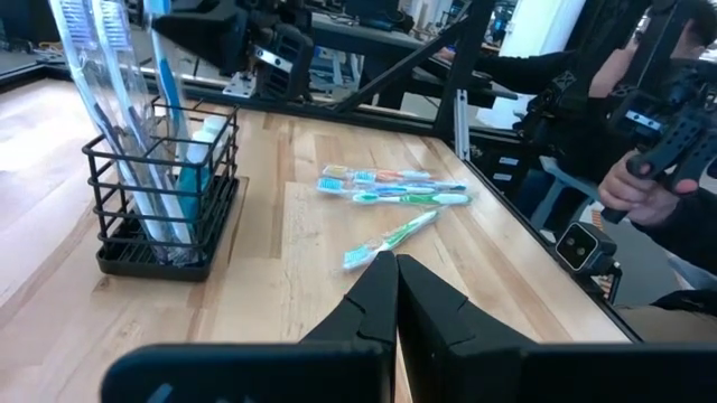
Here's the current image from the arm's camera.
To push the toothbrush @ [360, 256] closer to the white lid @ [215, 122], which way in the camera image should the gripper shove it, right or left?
left
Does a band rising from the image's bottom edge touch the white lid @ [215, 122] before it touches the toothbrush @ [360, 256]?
no
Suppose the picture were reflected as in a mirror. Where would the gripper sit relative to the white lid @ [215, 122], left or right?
left
